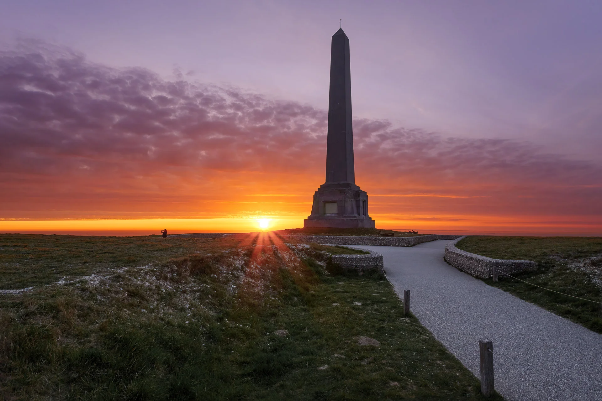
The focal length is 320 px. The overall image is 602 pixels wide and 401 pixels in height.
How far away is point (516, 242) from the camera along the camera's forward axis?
1101 inches

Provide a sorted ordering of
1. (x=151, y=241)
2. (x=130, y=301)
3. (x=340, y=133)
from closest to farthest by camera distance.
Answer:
1. (x=130, y=301)
2. (x=151, y=241)
3. (x=340, y=133)

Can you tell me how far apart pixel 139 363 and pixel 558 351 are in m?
10.2

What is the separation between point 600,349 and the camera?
8461 mm

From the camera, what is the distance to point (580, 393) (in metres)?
6.46

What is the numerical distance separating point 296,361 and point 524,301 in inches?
406

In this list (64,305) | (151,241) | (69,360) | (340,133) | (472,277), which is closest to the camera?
(69,360)

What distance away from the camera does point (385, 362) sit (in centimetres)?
795

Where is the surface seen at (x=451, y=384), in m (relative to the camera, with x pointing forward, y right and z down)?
(6.86, 3.25, 3.97)

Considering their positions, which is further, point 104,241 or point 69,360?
point 104,241

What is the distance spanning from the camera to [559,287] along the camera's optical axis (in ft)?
43.8

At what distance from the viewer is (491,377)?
636 cm

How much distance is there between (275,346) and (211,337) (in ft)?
6.01

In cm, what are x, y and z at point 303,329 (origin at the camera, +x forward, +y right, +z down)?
(1052, 7, 425)

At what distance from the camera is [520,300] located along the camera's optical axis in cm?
1316

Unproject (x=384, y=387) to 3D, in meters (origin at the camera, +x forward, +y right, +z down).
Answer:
(6.85, 1.80, 4.02)

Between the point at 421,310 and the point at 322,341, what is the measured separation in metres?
4.80

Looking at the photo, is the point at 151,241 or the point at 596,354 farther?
the point at 151,241

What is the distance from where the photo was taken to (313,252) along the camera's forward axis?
65.3ft

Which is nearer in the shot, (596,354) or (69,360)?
(69,360)

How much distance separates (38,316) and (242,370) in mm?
4701

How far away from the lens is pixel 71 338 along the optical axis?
22.1ft

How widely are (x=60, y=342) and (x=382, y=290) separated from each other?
12421 millimetres
